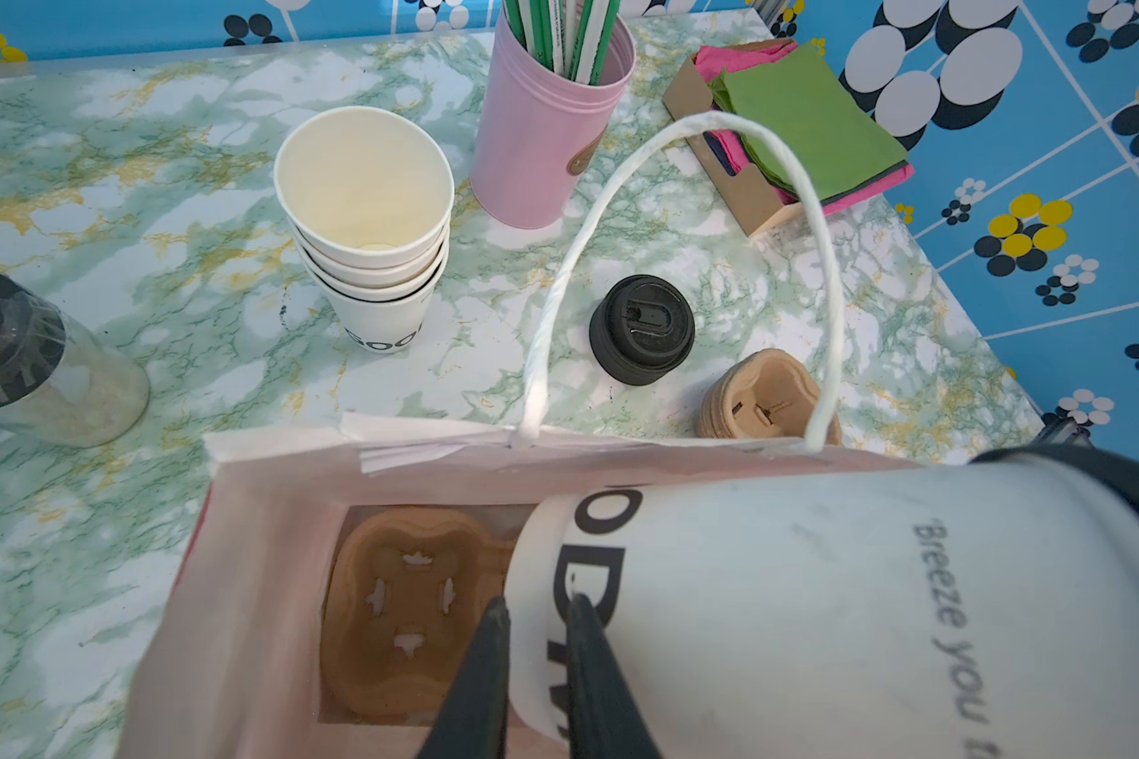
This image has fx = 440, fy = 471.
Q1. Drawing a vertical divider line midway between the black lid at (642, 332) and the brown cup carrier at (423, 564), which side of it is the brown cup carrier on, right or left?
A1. left

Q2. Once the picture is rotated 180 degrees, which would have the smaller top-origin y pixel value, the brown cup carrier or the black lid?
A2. the brown cup carrier

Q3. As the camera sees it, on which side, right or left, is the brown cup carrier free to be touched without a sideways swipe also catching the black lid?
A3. left

